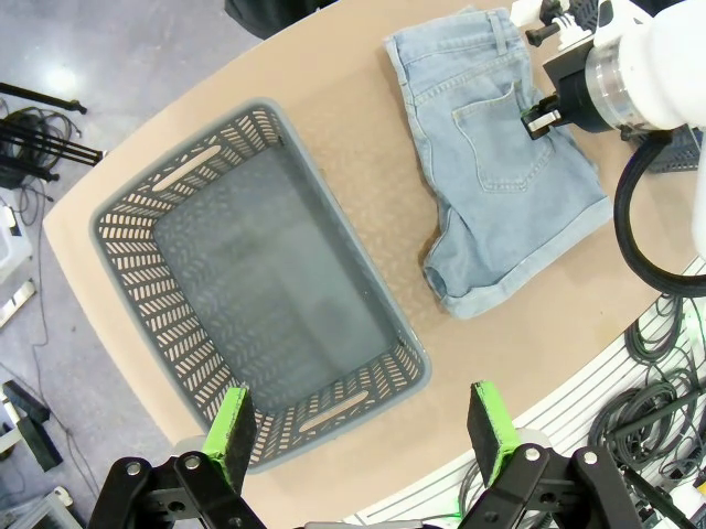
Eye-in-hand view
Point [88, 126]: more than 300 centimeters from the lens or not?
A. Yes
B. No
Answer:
B. No
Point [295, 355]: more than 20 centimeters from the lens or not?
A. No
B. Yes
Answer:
B. Yes
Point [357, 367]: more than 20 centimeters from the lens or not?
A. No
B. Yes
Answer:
B. Yes
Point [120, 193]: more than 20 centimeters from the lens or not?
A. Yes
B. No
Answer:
A. Yes
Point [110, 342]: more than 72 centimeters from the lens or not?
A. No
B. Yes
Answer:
A. No
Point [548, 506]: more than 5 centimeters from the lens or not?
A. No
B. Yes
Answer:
B. Yes
